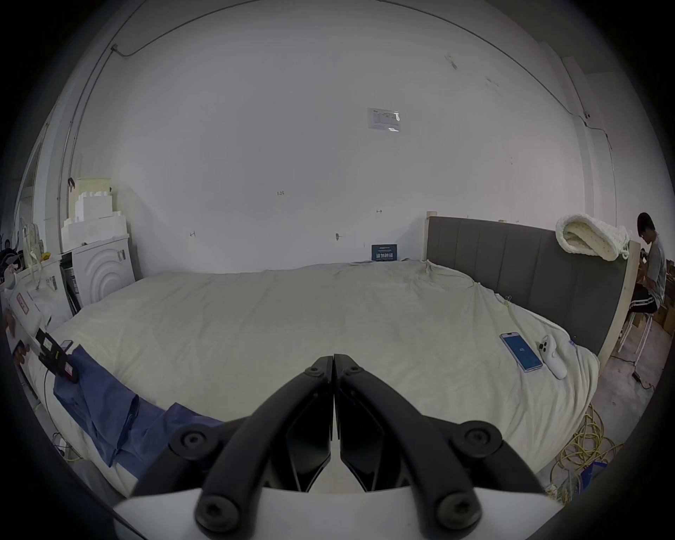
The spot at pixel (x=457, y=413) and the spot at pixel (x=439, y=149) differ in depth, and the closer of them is the spot at pixel (x=457, y=413).
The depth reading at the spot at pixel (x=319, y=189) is 45.2 inches.
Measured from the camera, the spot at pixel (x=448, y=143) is 43.9 inches away.
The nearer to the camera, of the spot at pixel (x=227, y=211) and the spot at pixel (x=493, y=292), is the spot at pixel (x=493, y=292).
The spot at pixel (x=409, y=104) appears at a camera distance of 40.0 inches.
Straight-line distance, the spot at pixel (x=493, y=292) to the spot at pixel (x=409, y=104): 51.6 inches.
